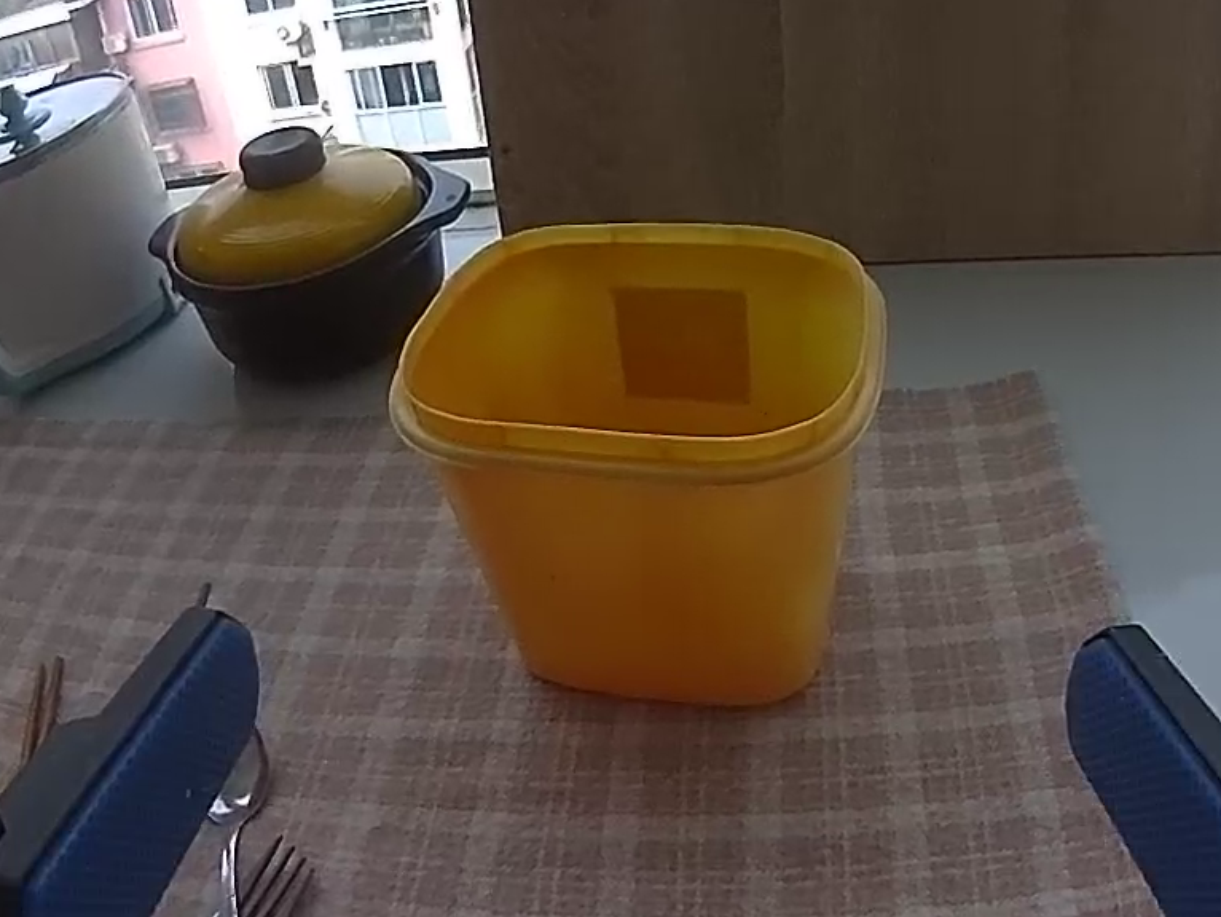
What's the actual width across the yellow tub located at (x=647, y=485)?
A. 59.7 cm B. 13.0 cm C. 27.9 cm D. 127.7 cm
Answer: B.
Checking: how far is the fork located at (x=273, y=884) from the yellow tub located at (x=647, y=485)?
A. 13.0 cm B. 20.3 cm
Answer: B.
